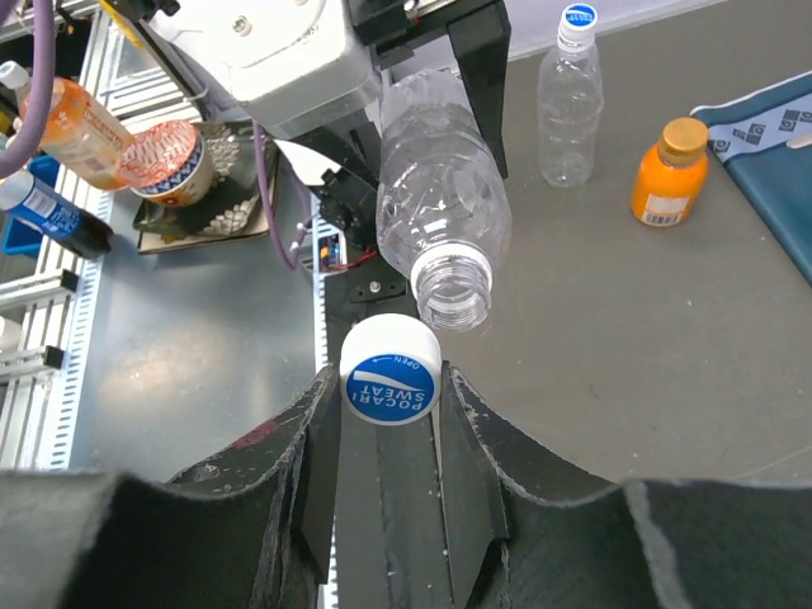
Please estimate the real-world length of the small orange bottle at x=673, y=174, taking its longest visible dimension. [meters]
approx. 0.120 meters
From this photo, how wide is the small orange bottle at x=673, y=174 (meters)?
approx. 0.060 meters
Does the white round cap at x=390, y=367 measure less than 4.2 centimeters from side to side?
yes
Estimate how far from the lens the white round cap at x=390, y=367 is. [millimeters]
approx. 132 millimeters
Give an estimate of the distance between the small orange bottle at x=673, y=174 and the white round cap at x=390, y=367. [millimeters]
approx. 462 millimeters
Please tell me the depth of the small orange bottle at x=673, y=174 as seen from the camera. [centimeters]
approx. 48.1 centimeters
